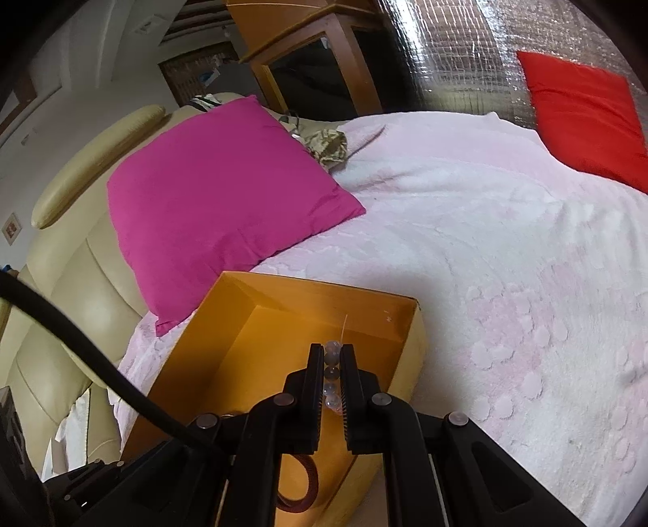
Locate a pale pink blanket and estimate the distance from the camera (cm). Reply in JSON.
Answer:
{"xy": [466, 251], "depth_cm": 23.5}

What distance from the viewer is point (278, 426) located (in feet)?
0.222

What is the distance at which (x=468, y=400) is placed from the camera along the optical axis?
14.1 cm

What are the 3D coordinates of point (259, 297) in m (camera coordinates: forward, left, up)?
(0.256, 0.071, -0.013)

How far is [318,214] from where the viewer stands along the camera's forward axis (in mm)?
352

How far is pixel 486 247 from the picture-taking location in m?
0.229

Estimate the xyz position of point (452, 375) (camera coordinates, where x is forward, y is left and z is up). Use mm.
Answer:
(158, -92, -66)

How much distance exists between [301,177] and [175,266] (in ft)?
0.742

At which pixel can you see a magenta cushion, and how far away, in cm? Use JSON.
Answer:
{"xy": [219, 195], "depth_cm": 31.7}

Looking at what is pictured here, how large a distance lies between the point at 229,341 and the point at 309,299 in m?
0.119

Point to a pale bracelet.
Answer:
[331, 373]

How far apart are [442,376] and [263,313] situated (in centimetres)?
19.3

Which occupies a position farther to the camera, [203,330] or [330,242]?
[330,242]

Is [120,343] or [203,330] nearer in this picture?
[203,330]

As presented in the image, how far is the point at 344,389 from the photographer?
86 millimetres

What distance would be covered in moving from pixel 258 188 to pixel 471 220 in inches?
11.52

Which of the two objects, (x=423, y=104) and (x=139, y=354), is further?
(x=423, y=104)

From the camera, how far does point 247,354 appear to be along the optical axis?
0.242m

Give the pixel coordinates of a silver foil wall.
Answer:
(466, 49)

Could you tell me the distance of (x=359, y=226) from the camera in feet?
1.137

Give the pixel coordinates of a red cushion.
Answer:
(583, 110)

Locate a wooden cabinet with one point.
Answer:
(308, 53)

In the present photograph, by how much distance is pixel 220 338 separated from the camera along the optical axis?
0.247 m
